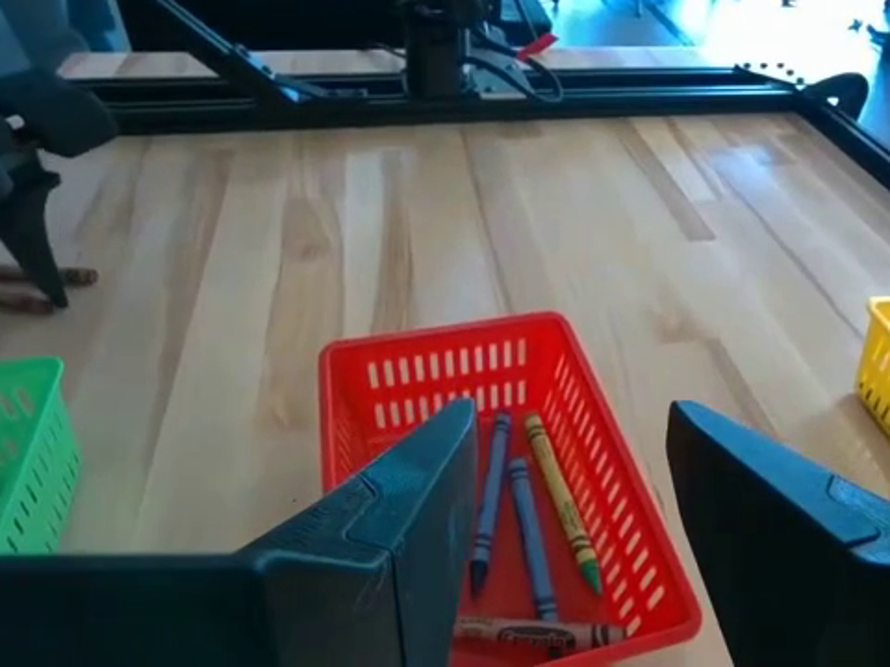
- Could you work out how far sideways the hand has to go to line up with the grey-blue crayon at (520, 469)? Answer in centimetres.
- Left by 1.6 centimetres
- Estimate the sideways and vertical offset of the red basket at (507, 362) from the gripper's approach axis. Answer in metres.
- Left by 0.022 metres / down by 0.060 metres
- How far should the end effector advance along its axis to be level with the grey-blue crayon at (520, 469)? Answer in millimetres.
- 143 millimetres
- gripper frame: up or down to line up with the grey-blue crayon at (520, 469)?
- Down
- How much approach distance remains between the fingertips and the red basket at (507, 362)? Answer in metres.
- 0.173 metres
